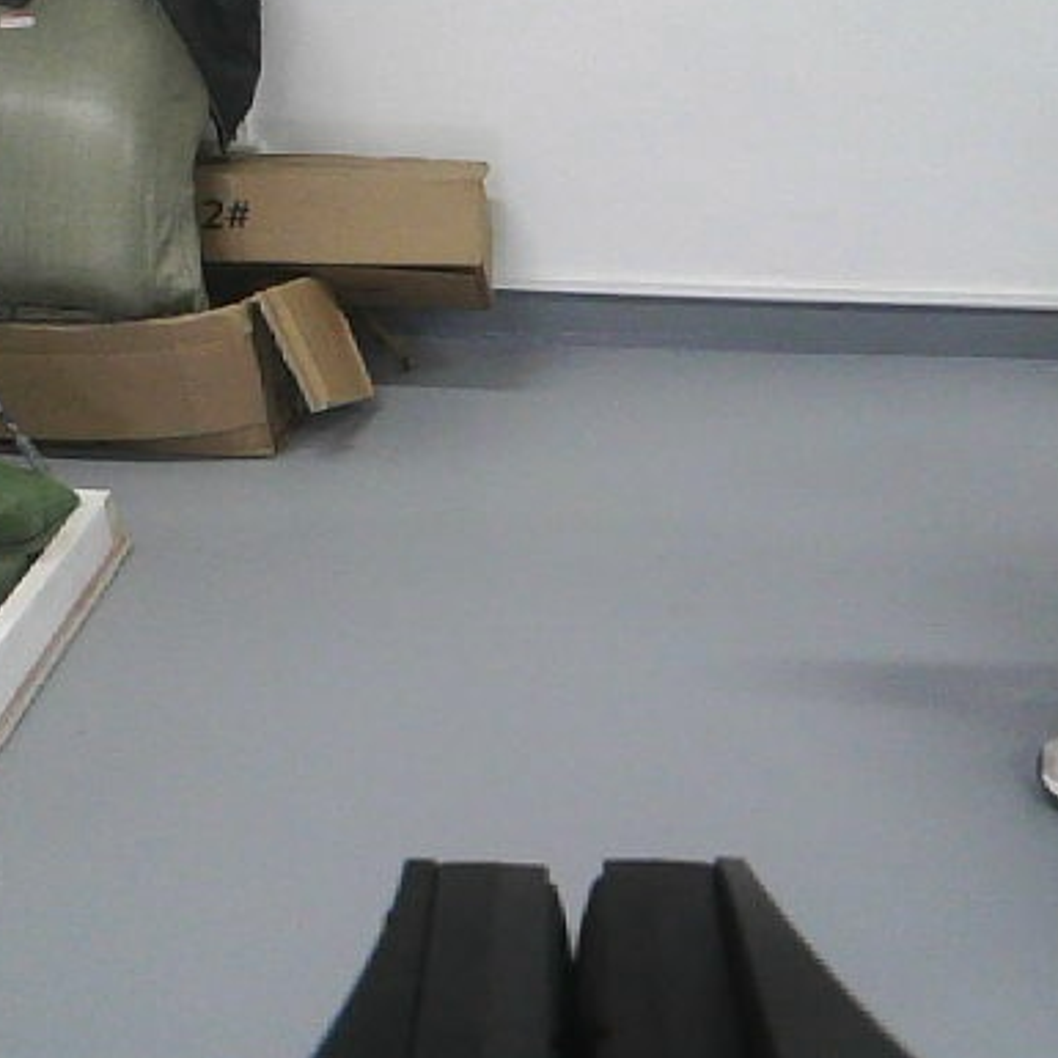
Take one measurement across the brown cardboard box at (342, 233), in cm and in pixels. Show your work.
True size ≈ 24.2 cm
Opposite edges: (340, 301), (346, 158)
Size in pixels = √((346 - 340)² + (301 - 158)²) = 143 px
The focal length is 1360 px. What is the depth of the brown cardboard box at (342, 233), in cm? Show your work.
Distance = focal length × true size / size in pixels = 1360 × 24.2 / 143 = 230.2 cm
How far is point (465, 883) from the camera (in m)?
0.128
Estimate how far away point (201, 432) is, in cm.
221.1
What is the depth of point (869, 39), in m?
2.374
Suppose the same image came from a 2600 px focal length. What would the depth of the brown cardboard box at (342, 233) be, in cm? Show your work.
Distance = focal length × true size / size in pixels = 2600 × 24.2 / 143 = 440.0 cm
